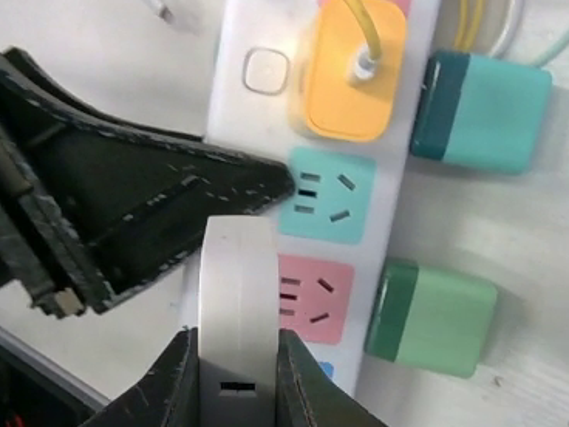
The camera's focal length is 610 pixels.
What's the grasp width for the teal cube plug at column 484, row 104?
=> 4.5 centimeters wide.
What's the distance to the power strip at column 333, row 239 from the camera position?
=> It's 23.8 centimeters away.
How far is the yellow plug at column 336, row 107 from me, looking through this camera?
=> I'd say 18.8 centimeters.
